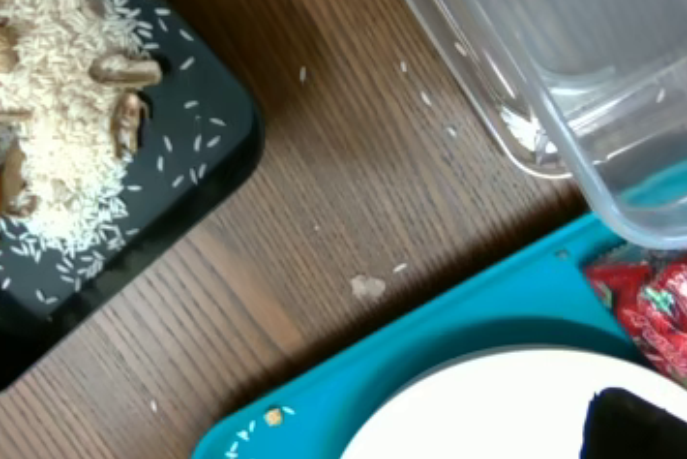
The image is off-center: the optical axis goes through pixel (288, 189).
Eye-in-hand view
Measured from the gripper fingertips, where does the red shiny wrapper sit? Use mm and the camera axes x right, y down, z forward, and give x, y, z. (153, 14, 142)
